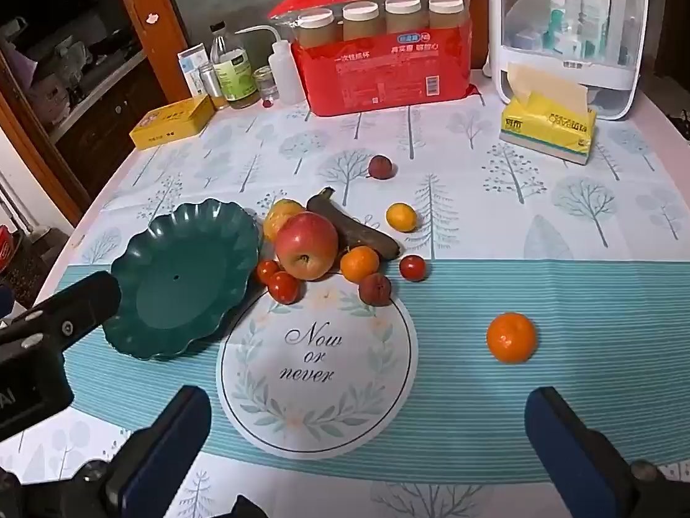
[request] If objects in the photo were listed from top to bottom, which of the apple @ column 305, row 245 or the orange @ column 513, row 340 would come earlier?
[reply] the apple
[request] If this image were mirrored top-to-bottom, would the apple then be to the right or left of the orange @ column 513, row 340?
[reply] left
[request] Which way could the orange @ column 513, row 340 slide in the image and risk hitting the apple, right or left?
[reply] left
[request] Sweeping upward from the bottom border of the picture, would the orange @ column 513, row 340 be reached before the apple?
[reply] yes
